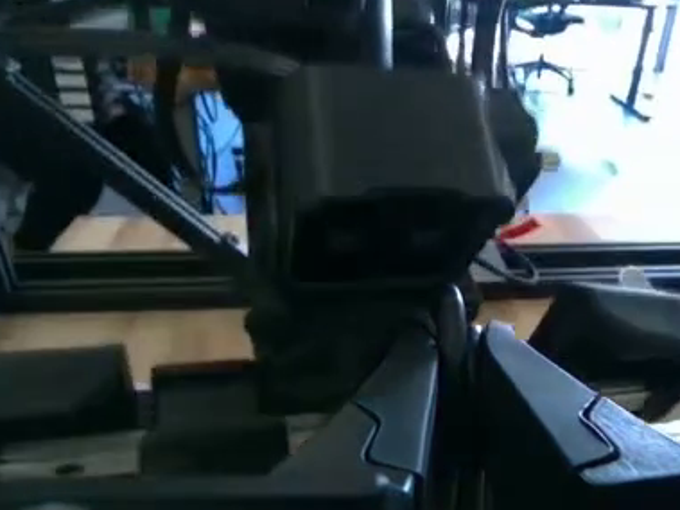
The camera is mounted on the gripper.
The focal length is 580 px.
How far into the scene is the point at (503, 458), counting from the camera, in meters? 0.085 meters or so.
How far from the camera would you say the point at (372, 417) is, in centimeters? The depth is 7.0 centimeters.
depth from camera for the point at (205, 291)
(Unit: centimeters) It's 51.8 centimeters away.
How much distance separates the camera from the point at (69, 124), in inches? It's about 17.7 inches away.
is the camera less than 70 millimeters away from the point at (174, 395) nope
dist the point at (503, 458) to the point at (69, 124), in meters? Looks like 0.444 meters.
